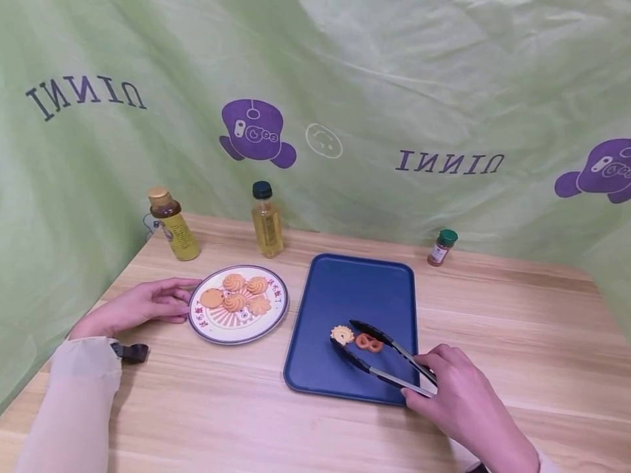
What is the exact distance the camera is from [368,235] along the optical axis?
741 millimetres

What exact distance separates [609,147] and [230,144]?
638 mm

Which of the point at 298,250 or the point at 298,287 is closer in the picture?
the point at 298,287

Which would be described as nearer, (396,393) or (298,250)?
(396,393)

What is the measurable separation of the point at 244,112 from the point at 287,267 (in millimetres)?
333

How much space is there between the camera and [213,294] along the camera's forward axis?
60.4cm

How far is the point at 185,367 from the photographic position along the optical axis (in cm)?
51.2

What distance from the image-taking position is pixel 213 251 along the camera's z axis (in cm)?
68.8

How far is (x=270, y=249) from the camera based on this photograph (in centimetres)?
65.8

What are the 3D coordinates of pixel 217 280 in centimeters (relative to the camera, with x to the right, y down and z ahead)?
(-19.2, 9.5, 62.0)

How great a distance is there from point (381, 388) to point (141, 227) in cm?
65.3

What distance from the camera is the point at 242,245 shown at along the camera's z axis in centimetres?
70.7

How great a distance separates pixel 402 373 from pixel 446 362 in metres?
0.135

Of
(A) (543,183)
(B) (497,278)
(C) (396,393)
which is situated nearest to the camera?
(C) (396,393)

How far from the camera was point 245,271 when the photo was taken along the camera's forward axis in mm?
638

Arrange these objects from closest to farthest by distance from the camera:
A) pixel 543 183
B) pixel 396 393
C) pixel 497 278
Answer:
pixel 396 393 → pixel 543 183 → pixel 497 278

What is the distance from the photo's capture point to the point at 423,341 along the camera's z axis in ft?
1.742

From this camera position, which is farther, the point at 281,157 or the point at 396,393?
the point at 281,157

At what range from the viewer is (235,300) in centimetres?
59.5

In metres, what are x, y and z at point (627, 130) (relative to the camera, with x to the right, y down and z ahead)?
(0.489, -0.183, 0.439)

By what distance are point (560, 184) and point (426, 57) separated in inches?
15.16

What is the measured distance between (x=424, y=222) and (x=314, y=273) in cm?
26.5

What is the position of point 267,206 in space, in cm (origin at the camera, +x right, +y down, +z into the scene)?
(-9.0, -6.3, 59.2)
